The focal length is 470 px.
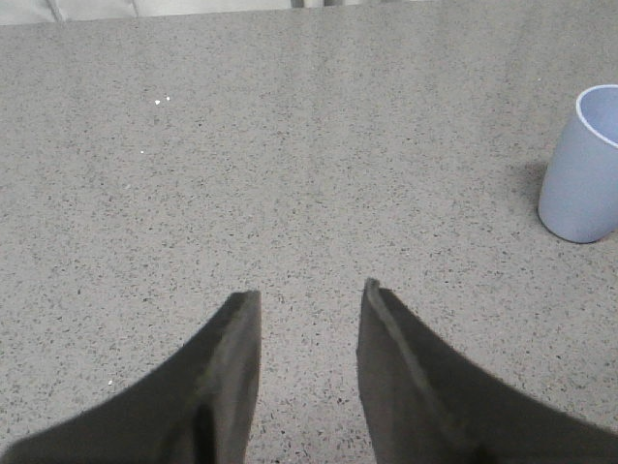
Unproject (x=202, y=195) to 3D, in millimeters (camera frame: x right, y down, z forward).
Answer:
(-91, -32, 408)

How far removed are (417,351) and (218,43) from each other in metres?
0.549

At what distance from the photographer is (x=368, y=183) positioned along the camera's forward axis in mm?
421

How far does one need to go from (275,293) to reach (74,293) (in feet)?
0.474

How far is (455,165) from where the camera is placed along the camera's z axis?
0.437 metres

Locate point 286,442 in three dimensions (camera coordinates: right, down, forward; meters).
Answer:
(-0.013, 0.124, 0.288)

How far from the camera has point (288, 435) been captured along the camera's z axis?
290 millimetres

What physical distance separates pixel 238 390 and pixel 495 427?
49 millimetres

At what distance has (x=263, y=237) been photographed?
0.380 m

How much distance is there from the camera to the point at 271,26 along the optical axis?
1.923 ft

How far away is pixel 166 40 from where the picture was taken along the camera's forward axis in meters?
0.560

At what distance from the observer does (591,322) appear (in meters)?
0.340

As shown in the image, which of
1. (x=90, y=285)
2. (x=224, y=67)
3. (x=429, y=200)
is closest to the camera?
(x=90, y=285)

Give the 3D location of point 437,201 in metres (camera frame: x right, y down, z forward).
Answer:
(0.111, -0.027, 0.409)

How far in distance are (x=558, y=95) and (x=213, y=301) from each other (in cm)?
42.2

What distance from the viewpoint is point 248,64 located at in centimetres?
53.3

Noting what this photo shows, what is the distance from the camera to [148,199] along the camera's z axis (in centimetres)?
40.4

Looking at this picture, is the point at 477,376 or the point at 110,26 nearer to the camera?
the point at 477,376

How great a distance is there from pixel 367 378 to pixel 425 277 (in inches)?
10.33

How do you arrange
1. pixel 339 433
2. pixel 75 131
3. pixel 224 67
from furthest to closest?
pixel 224 67 > pixel 75 131 > pixel 339 433

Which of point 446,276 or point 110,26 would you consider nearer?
point 446,276

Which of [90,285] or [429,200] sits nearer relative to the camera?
[90,285]

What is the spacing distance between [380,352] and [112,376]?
26.1 cm
